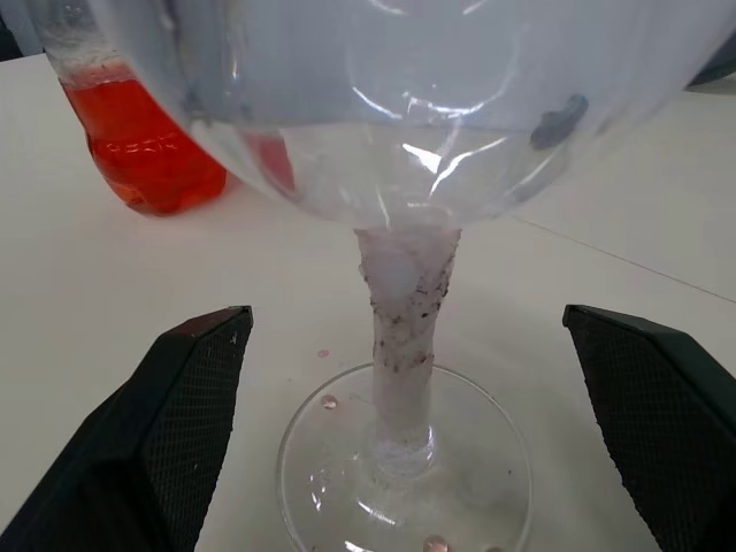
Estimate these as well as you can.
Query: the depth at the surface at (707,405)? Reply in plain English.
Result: 61 millimetres, roughly.
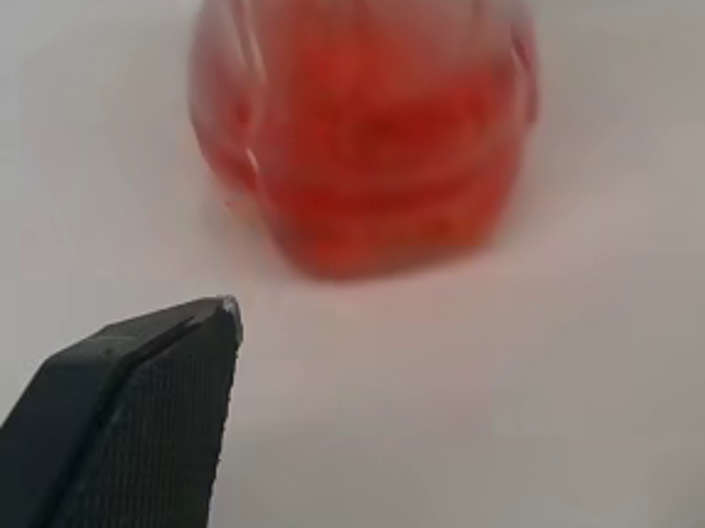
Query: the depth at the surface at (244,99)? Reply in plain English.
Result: 160 millimetres, roughly.
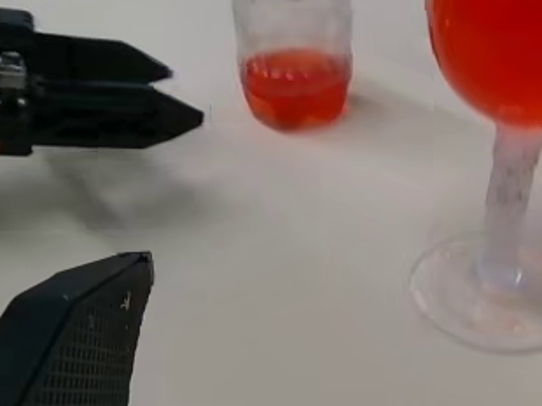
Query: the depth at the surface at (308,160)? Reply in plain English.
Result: 362 millimetres, roughly.
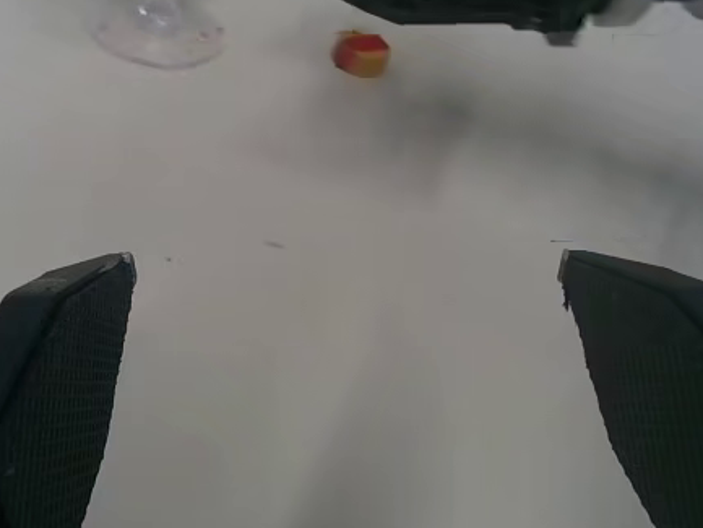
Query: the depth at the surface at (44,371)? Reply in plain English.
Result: 66 millimetres, roughly.
